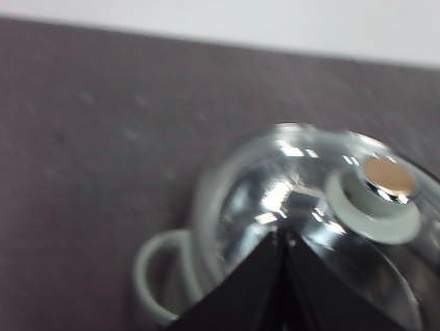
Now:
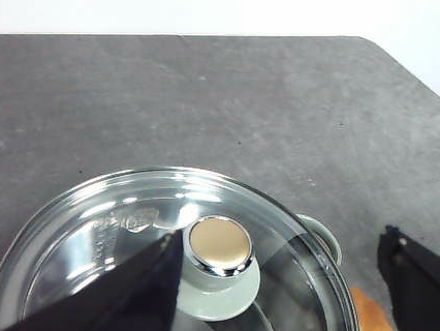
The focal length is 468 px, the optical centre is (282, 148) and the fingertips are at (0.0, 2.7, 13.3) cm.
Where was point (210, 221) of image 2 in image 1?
[381, 160]
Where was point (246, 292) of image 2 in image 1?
[402, 227]
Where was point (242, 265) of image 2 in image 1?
[405, 198]
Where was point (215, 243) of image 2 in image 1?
[384, 176]
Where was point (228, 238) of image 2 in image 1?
[396, 176]
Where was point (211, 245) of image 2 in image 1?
[380, 176]
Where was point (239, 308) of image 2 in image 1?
[394, 238]
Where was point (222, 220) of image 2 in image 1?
[393, 163]
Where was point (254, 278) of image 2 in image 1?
[411, 221]
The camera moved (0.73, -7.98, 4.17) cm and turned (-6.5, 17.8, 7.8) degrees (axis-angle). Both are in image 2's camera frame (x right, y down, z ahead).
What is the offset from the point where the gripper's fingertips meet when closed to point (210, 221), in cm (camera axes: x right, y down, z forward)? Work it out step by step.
In image 1: (381, 160)
Lens distortion: small
With the camera's turn undone = (381, 160) rotated by (6.5, -17.8, -7.8) degrees = (231, 103)
Shift in y = 103 - 221 = -118 px
Pixels from centre = 103 - 148 = -45 px
Depth = (focal length × move down - pixels from centre × move ahead) / shift = (468 × (-7.98) - (-45) × 4.17) / (-118) = (-3734.64 - (-187.65)) / (-118) = -3546.99 / (-118) = 30.1 cm
Right of the camera = (x - centre x) × depth / focal length = (210 - 282) × 30.1 / 468 = -4.6 cm
Down from the camera = (y - centre y) × depth / focal length = (221 - 148) × 30.1 / 468 = 4.7 cm
Offset = (right, down, depth) - fingertips = (-4.6, 4.7, 30.1) - (0.0, 2.7, 13.3) = (-4.6, 2.0, 16.8) cm
Between the fingers? no
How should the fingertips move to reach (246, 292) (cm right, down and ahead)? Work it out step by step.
In image 1: (402, 227)
Lens distortion: small
With the camera's turn undone = (402, 227) rotated by (6.5, -17.8, -7.8) degrees = (259, 165)
Shift in y = 165 - 292 = -127 px
Pixels from centre = 165 - 148 = 17 px
Depth = (focal length × move down - pixels from centre × move ahead) / shift = (468 × (-7.98) - 17 × 4.17) / (-127) = (-3734.64 - 70.89) / (-127) = -3805.53 / (-127) = 30.0 cm
Right of the camera = (x - centre x) × depth / focal length = (246 - 282) × 30.0 / 468 = -2.3 cm
Down from the camera = (y - centre y) × depth / focal length = (292 - 148) × 30.0 / 468 = 9.2 cm
Offset = (right, down, depth) - fingertips = (-2.3, 9.2, 30.0) - (0.0, 2.7, 13.3) = (-2.3, 6.5, 16.7) cm
Between the fingers? no
